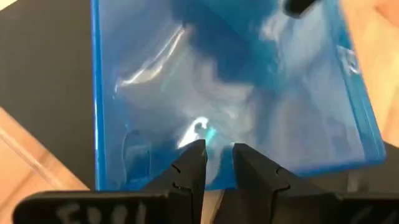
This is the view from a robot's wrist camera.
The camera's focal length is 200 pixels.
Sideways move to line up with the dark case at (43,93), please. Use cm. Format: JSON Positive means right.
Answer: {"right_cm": -9.1}
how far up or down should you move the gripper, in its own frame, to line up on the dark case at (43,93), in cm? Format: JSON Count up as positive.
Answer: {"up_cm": 3.0}
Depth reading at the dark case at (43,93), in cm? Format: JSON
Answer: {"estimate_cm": 10.2}
